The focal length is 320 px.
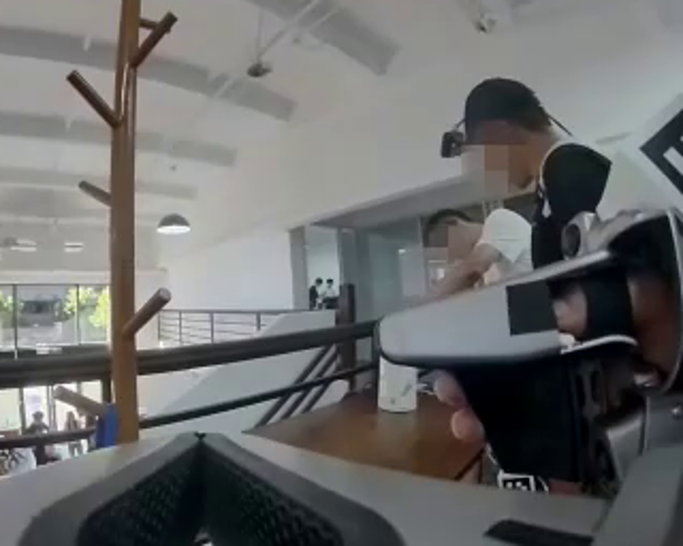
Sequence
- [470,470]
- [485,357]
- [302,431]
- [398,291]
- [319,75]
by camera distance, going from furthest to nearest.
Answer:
[398,291], [319,75], [302,431], [470,470], [485,357]

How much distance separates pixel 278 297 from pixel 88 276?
4.165 metres

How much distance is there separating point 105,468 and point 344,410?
1.279 metres

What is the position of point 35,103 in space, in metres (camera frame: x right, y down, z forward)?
(-3.458, -2.216, 2.426)

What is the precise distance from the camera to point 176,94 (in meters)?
3.334

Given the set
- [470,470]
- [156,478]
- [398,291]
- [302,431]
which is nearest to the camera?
[156,478]

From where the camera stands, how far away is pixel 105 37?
85.37 inches

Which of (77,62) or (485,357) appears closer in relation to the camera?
(485,357)

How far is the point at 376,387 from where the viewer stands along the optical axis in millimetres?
1587

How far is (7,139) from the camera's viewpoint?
2.565 meters

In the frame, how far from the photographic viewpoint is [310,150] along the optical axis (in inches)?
173.08

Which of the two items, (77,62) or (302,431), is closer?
(302,431)

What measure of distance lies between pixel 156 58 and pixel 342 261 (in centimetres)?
400.6

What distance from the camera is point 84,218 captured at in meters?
4.851

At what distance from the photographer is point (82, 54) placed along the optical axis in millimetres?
2178

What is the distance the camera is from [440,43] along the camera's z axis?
321.3cm

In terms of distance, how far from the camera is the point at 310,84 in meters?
3.709

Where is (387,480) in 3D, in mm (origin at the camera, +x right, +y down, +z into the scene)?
(15, 53, 80)

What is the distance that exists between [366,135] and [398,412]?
3.460m

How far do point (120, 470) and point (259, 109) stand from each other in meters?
4.583

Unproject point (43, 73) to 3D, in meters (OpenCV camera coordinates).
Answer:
(-2.940, -2.304, 2.121)

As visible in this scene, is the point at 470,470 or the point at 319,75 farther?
the point at 319,75

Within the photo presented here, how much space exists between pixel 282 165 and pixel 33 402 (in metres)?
6.974
